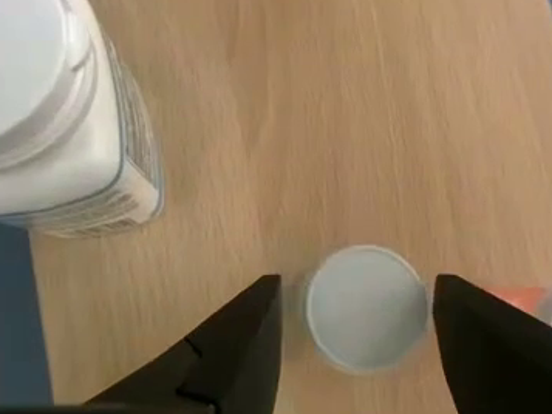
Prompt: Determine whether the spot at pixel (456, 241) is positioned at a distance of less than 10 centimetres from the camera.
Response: No

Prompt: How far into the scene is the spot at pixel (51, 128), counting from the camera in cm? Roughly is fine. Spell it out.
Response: Nine centimetres

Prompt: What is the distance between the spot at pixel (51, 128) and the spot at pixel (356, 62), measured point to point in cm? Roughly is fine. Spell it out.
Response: Eleven centimetres

